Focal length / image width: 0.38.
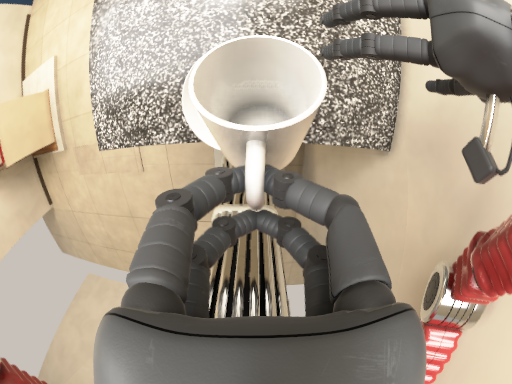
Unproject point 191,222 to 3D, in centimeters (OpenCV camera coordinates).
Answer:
(-2.6, 1.2, 7.4)

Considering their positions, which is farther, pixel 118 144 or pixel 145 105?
pixel 118 144

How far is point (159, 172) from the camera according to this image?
1.451m

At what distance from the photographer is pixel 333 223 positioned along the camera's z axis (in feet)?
0.231

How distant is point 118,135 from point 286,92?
0.466 metres

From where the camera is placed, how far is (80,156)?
1.329 m

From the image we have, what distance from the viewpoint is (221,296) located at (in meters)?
0.396

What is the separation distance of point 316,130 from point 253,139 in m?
0.356

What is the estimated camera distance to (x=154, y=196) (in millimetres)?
1561

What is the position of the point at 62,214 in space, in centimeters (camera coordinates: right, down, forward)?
(-268.4, 31.2, 170.6)

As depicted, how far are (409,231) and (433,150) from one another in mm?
195

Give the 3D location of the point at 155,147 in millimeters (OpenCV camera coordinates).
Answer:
(-787, -348, 1347)

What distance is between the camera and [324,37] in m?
0.306

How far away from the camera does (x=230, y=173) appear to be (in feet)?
0.345

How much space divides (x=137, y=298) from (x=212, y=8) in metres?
0.485

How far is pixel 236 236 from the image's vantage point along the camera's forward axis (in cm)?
12.8

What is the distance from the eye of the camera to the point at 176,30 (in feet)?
0.964

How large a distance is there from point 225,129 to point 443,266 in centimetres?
31.8

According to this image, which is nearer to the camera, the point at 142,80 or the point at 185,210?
the point at 185,210

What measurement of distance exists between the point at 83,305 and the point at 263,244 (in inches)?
132.40

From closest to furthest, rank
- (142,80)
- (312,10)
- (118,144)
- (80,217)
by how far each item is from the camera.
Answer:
(312,10)
(142,80)
(118,144)
(80,217)

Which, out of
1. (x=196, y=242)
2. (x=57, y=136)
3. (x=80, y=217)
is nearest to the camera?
(x=196, y=242)

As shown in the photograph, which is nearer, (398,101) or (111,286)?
(398,101)
